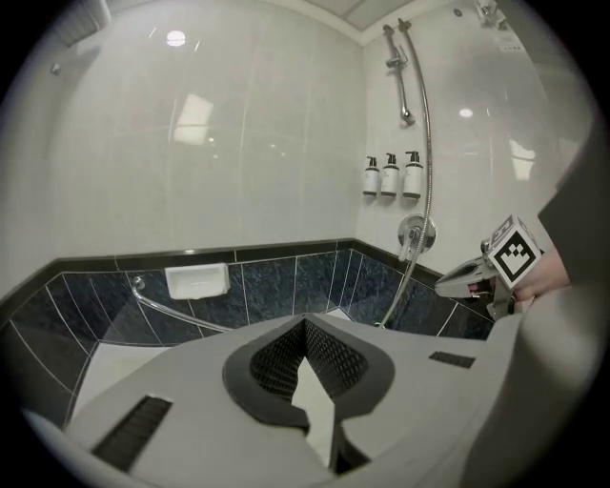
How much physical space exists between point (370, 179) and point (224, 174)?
1.819ft

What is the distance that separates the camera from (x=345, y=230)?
0.707 metres

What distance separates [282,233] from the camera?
1.846ft

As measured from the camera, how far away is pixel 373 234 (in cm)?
64.5

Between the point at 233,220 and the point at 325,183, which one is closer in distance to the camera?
the point at 233,220

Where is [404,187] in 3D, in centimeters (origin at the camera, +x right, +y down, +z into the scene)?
(35.3, -18.8, 42.1)

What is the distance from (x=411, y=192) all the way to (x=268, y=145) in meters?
0.507

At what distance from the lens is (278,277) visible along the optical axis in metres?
0.614

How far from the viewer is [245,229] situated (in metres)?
0.491

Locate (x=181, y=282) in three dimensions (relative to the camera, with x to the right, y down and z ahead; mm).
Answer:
(-426, 145, 415)

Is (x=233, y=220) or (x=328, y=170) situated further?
(x=328, y=170)

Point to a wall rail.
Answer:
(399, 77)

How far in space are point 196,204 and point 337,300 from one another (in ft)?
2.900

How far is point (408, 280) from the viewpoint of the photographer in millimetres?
461

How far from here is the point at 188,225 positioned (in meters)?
0.399

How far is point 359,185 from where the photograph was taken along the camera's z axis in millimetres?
665

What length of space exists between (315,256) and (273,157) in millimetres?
452

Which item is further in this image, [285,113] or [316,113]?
[316,113]
